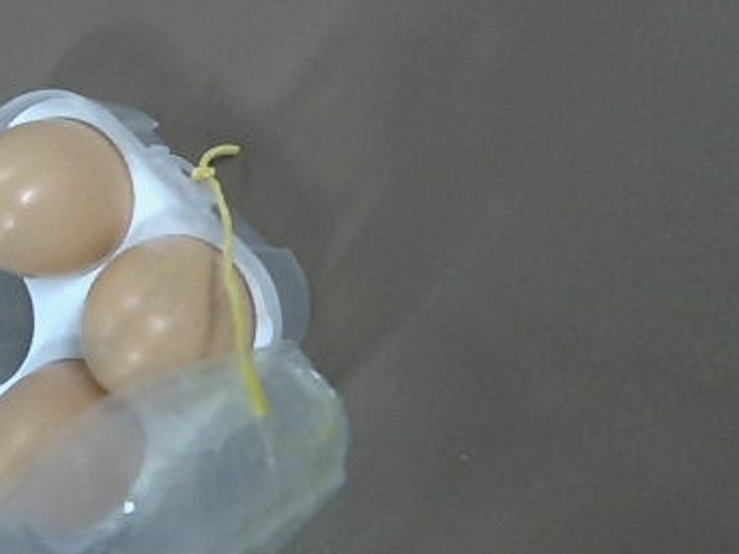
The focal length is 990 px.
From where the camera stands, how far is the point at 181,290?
23.1 centimetres

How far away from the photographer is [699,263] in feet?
0.835

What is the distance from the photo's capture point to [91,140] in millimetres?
246

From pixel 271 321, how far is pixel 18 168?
0.237ft

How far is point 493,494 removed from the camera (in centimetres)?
27.3

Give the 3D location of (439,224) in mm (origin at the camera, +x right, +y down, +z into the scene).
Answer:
(18, -14, 268)

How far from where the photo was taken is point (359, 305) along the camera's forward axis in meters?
0.276

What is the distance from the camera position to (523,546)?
27.3 cm

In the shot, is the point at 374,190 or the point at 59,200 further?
the point at 374,190

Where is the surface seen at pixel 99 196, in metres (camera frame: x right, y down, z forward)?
(-0.067, -0.020, 0.242)

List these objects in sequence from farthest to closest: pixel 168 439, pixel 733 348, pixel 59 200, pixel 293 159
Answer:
pixel 293 159 > pixel 733 348 > pixel 59 200 > pixel 168 439

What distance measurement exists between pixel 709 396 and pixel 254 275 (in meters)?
0.115

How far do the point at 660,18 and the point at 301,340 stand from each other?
126mm

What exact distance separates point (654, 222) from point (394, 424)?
0.282ft

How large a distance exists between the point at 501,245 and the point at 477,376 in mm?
35

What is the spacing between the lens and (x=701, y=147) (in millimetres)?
251

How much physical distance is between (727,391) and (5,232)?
0.589 ft

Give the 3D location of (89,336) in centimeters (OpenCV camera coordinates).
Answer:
(-6.6, 1.4, 23.2)

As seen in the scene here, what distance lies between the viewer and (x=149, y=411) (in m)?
0.173

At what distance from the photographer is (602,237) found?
0.850 ft

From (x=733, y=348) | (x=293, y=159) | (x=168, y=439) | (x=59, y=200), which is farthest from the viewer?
(x=293, y=159)

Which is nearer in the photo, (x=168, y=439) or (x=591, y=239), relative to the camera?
(x=168, y=439)
